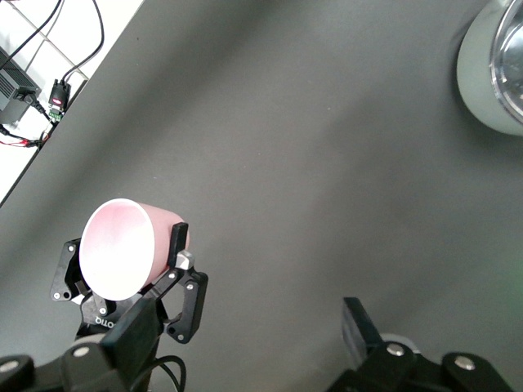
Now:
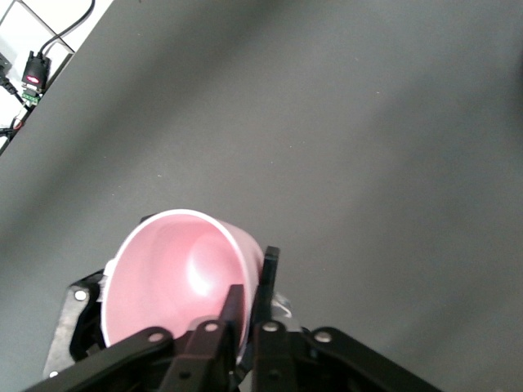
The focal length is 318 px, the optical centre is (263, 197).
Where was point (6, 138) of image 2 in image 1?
[36, 147]
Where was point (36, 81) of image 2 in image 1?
[59, 102]
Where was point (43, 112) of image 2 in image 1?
[64, 126]
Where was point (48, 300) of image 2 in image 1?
hidden
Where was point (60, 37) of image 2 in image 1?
[78, 67]
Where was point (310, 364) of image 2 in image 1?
on the gripper
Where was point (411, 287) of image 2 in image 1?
[366, 274]
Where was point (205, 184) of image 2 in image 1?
[191, 185]
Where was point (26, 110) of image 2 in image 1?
[52, 125]
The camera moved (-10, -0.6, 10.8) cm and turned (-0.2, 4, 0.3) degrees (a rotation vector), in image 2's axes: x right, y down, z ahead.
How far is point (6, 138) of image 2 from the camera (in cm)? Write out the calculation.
In image 1: (36, 147)
Lens distortion: small
With the camera's turn undone = (36, 147) rotated by (0.2, -4, -0.3) degrees = (0, 144)
Disparity in x = 0 − 6 = -6 px, too small to triangulate
Estimated depth ≈ 59.3 cm
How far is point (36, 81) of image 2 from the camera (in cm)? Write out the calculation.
In image 1: (59, 102)
Lens distortion: small
With the camera's turn undone = (59, 102) rotated by (0.2, -4, -0.3) degrees = (25, 97)
Disparity in y = 97 − 81 = 16 px
Pixels from centre = 97 − 197 = -100 px
Depth = (focal length × move down − pixels from centre × move ahead) / disparity = (318 × (-0.6) − (-100) × 10.8) / 16 = (-190.8 − (-1080)) / 16 = 889.2 / 16 = 55.6 cm
